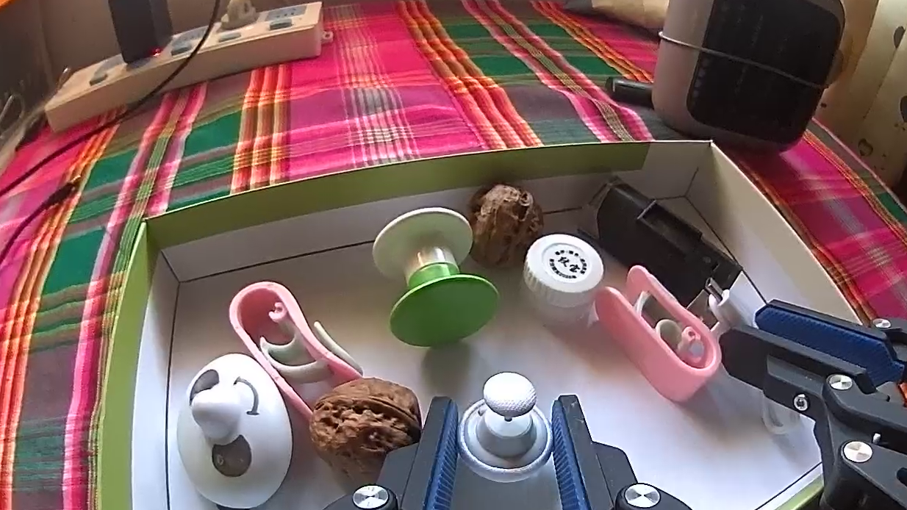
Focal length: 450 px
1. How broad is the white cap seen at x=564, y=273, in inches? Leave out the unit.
1.0
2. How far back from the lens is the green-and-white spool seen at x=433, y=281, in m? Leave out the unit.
0.121
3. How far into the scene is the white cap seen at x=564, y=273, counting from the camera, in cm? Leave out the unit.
14.7
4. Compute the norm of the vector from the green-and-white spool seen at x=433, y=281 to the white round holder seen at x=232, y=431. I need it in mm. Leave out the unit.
67
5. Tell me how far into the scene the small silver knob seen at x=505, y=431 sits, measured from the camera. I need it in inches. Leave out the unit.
4.3
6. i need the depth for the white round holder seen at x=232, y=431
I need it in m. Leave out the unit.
0.097
